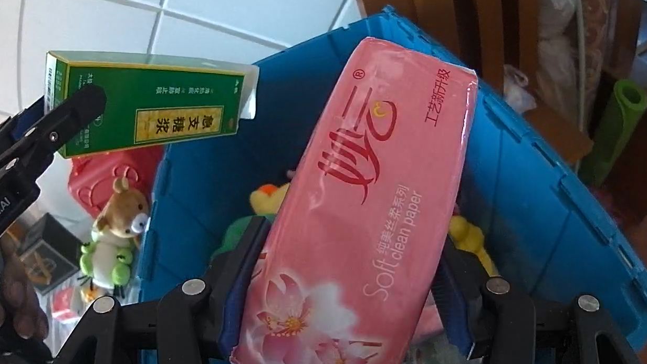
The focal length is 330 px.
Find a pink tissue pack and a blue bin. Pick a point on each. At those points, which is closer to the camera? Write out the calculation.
Pink tissue pack: at (347, 263), depth: about 8.4 cm
Blue bin: at (552, 239), depth: about 22.9 cm
Compare the depths: 8.4 < 22.9
Answer: pink tissue pack
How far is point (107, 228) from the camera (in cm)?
57.1
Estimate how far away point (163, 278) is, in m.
0.272
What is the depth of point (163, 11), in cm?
62.1
